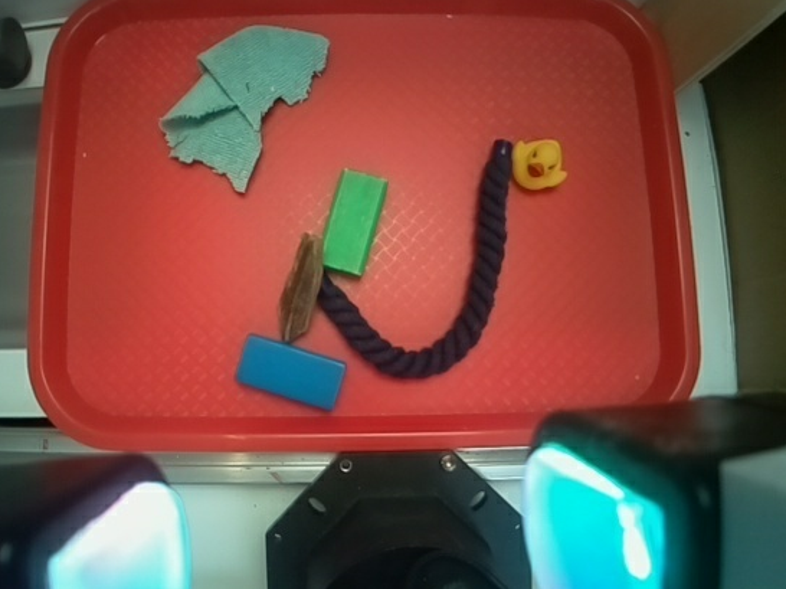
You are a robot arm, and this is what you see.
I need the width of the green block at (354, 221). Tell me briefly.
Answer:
31 millimeters or so.
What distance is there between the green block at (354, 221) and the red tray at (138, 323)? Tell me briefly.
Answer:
About 147 millimeters, straight-line.
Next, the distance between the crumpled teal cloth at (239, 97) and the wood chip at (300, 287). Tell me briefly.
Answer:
It comes to 125 millimeters.
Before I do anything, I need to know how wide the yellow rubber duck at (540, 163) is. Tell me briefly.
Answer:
I'd estimate 30 millimeters.
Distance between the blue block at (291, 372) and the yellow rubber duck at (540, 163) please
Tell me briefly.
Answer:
Roughly 195 millimeters in a straight line.
